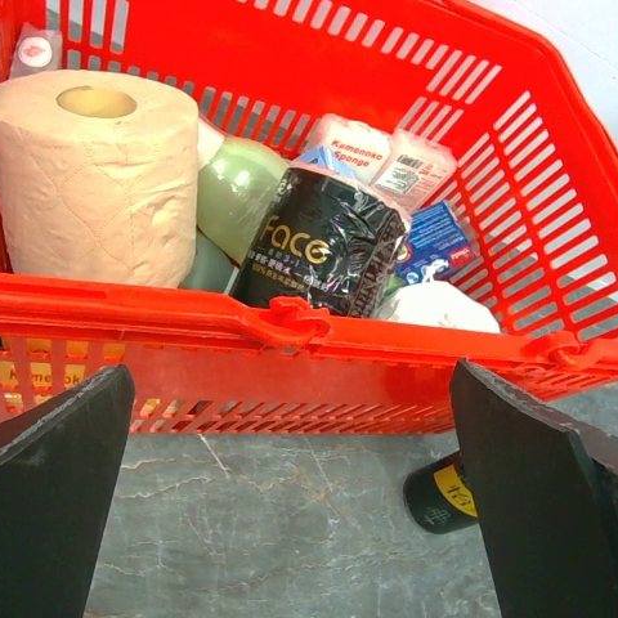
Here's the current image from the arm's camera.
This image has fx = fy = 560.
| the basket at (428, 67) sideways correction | right: 0.115 m |
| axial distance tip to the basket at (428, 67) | 0.384 m |
